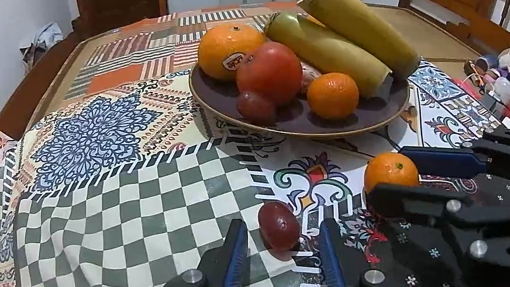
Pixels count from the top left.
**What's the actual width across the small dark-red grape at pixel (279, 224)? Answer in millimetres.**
Best guess: 20 millimetres.

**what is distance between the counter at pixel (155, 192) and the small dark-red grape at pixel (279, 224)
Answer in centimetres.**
roughly 8.6 centimetres

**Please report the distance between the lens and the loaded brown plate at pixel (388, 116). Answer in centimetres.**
Depth: 17.9 centimetres.

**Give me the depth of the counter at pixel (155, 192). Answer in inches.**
Around 6.1 inches.

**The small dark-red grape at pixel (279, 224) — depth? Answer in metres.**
That's 0.127 metres.

